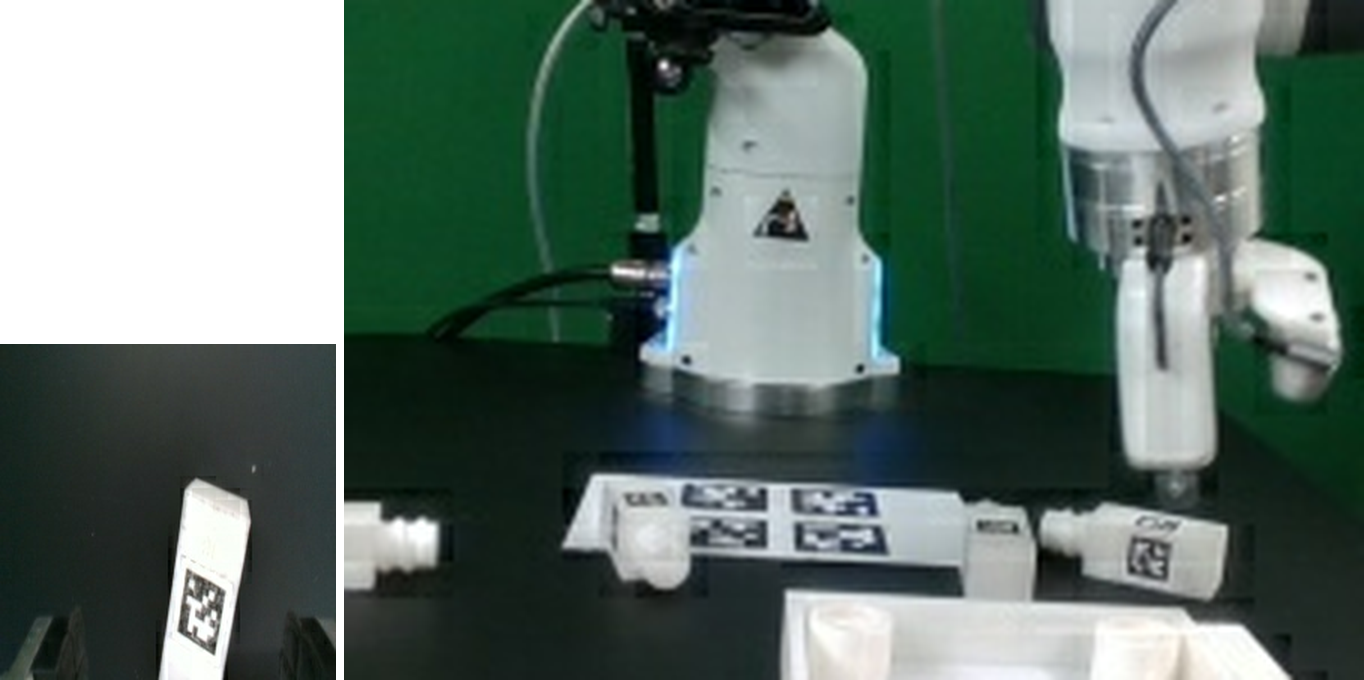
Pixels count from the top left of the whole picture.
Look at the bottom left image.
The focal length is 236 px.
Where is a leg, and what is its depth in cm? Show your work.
Location: (206, 569)
Edges: (173, 578), (238, 587)
Apparent span = sqrt((238 - 173)**2 + (587 - 578)**2) = 66 px
True span ~ 3.1 cm
Distance from the camera = focal length * true span / apparent span = 236 * 3.1 / 66 = 11.1 cm
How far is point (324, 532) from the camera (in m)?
0.13
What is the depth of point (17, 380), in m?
0.17
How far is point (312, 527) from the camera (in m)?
0.13
